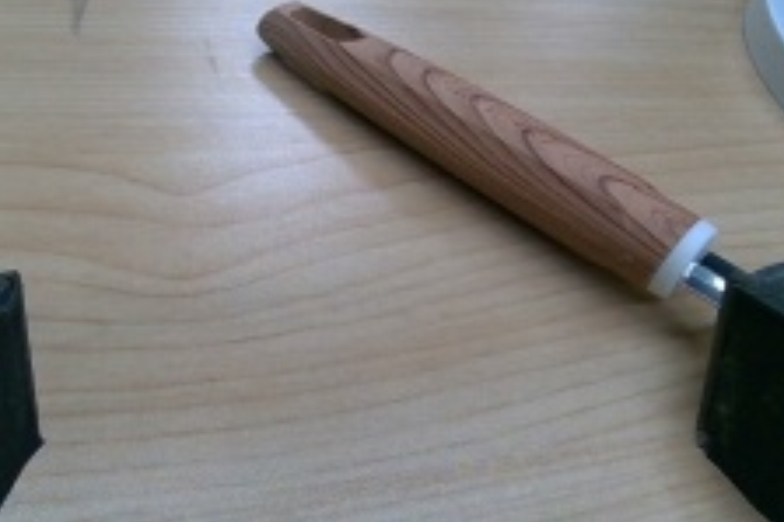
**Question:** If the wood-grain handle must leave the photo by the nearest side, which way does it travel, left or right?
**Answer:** right

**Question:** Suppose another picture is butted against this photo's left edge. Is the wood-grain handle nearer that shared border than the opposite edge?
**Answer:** no

